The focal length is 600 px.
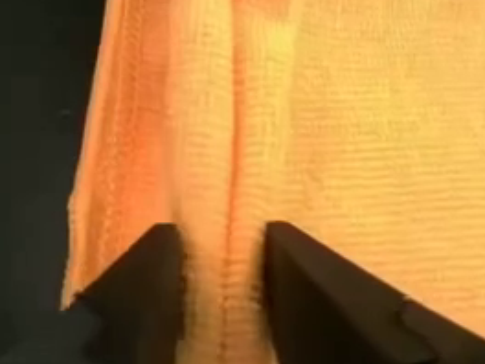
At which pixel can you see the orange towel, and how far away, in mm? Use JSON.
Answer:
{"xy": [217, 208], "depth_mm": 104}

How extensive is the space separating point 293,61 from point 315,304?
0.062 metres

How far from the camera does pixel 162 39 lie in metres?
0.129

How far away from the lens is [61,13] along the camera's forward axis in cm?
15.3

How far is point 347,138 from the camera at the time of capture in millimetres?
128

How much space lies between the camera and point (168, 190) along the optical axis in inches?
4.31

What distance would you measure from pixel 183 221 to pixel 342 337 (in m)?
0.039

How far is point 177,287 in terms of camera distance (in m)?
0.091

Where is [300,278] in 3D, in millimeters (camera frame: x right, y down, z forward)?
(8, 13, 87)

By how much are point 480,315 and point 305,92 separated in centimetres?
5.5

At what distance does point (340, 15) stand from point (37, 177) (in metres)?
0.079

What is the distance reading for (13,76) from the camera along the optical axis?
0.143 m

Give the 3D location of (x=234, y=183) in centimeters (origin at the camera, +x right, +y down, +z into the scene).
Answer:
(-0.2, 0.0, 10.9)

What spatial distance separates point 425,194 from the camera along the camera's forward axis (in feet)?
0.423

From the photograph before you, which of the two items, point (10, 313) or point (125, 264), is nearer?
point (125, 264)

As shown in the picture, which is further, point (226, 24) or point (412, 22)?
point (412, 22)

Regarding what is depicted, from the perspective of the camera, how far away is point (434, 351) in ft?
0.214
